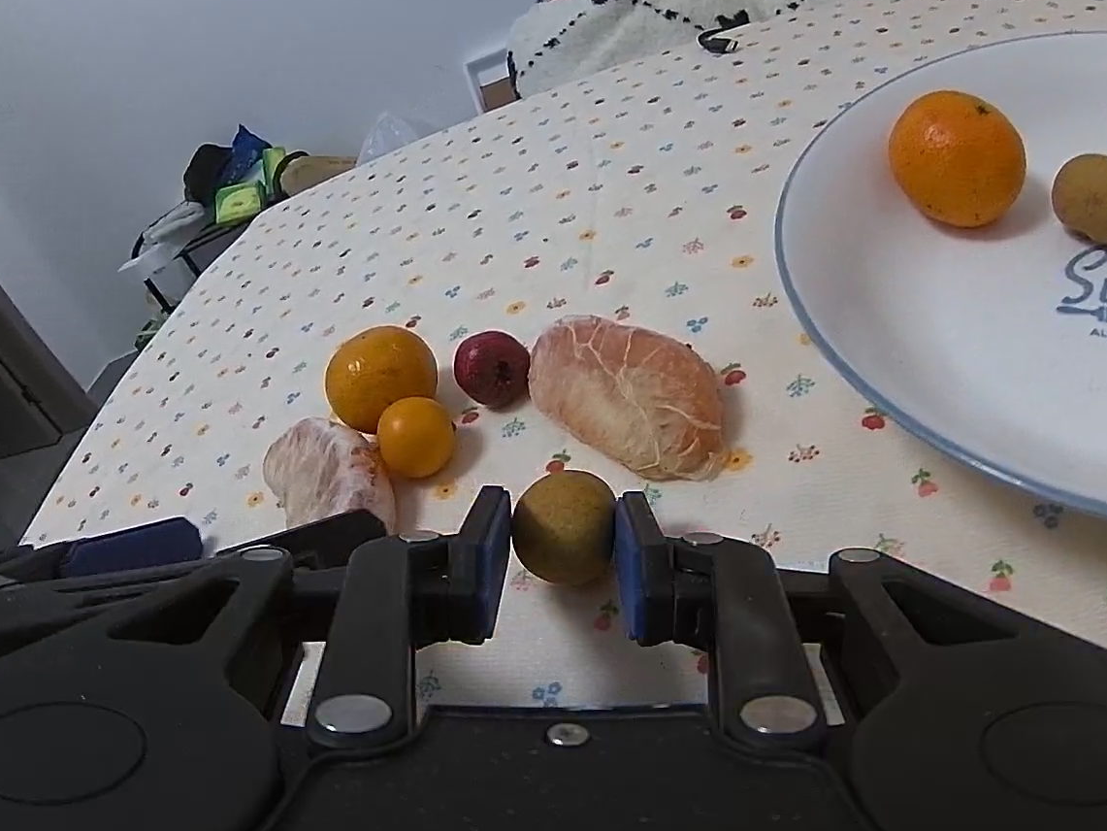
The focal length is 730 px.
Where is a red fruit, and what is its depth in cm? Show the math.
Pixel: (490, 362)
Edges: (491, 331), (491, 408)
Span in pixels = 408 − 331 = 77 px
Real span ≈ 2.5 cm
Depth = focal length × real span / span in pixels = 730 × 2.5 / 77 = 23.7 cm
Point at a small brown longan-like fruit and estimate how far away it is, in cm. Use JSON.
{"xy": [1093, 196], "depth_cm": 16.2}
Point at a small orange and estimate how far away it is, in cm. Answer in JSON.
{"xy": [954, 152], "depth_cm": 18.1}
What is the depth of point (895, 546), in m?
0.142
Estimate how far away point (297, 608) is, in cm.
8.7
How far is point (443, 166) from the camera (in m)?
0.453
